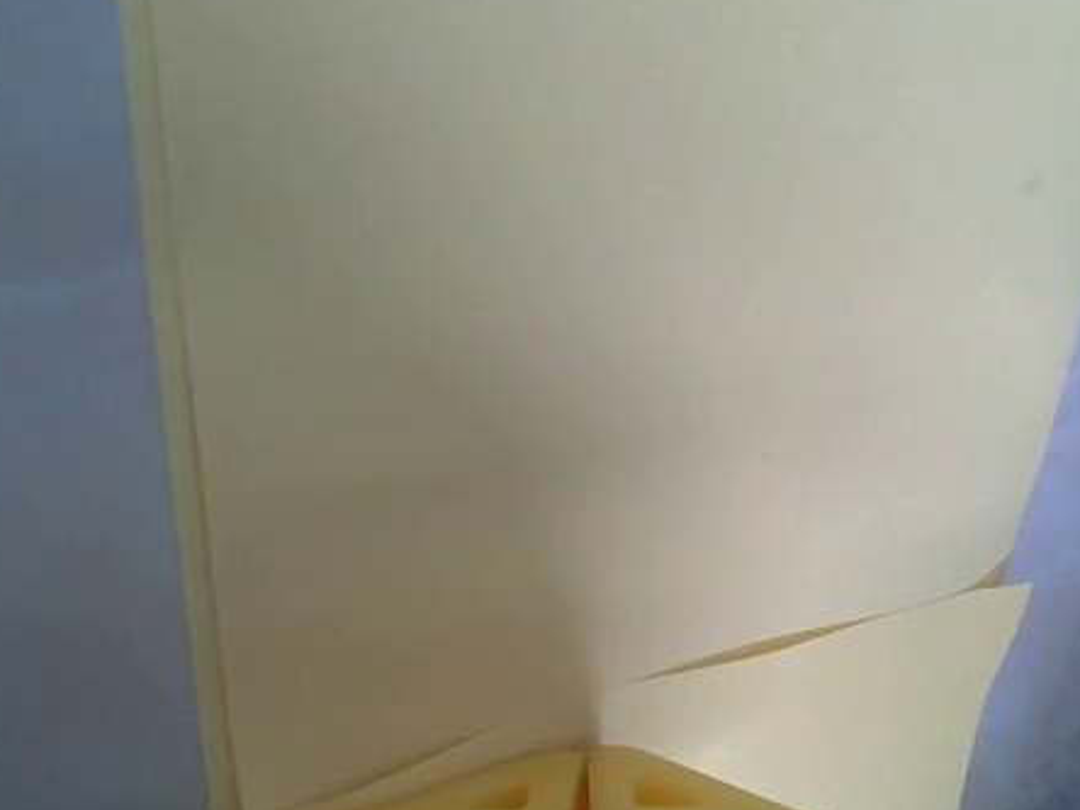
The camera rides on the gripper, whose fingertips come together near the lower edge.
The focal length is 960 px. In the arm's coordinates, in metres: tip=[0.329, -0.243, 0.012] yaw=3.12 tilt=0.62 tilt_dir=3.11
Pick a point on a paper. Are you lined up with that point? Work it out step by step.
Paper: at (631, 212)
Spot straight below the gripper: (578, 790)
Gap right in the picture ≈ 0.004 m
Gap up in the picture ≈ 0.056 m
Picture right, in the arm's axes = (cos(yaw), sin(yaw)) = (cos(3.12), sin(3.12)) = (-1.000, 0.022)
Picture up, in the arm's axes = (-sin(yaw), cos(yaw)) = (-0.022, -1.000)
Move = gap right · picture right + gap up · picture up = 0.004 · (-1.000, 0.022) + 0.056 · (-0.022, -1.000) = (-0.005, -0.056) m
Target = tip + move = (0.329, -0.243) + (-0.005, -0.056) = (0.324, -0.299) m
Length of the move = √((-0.005)² + (-0.056)²) = 0.056 m
Lined up (within 0.02 m)? 0.056 ≥ 0.02, so no
